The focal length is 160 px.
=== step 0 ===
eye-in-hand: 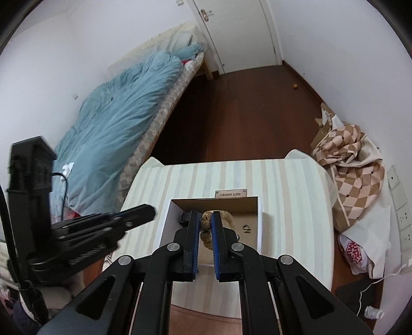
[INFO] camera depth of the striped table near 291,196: 11.8 inches
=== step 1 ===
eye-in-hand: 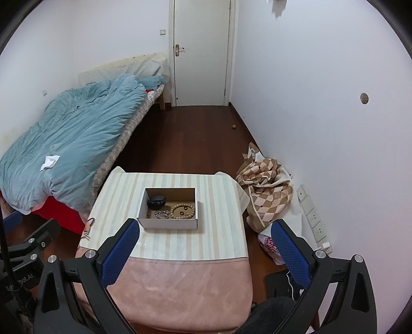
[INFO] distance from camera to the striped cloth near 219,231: 19.1 inches
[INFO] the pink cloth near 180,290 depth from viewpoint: 13.6 inches
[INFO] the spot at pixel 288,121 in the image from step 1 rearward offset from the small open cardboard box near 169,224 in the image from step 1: 18.0 inches
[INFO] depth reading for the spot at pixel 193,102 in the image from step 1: 95.3 inches
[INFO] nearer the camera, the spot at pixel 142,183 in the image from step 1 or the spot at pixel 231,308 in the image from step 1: The spot at pixel 231,308 in the image from step 1
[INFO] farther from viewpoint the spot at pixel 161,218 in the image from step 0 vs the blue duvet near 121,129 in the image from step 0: The blue duvet near 121,129 in the image from step 0
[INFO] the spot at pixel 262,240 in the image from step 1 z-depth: 31.1 inches
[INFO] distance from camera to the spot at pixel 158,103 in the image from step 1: 92.2 inches
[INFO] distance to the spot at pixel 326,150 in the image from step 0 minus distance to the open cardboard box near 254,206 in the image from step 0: 8.8 inches
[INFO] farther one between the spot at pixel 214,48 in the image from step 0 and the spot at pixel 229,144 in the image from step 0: The spot at pixel 214,48 in the image from step 0
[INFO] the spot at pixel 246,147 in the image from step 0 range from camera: 40.5 inches
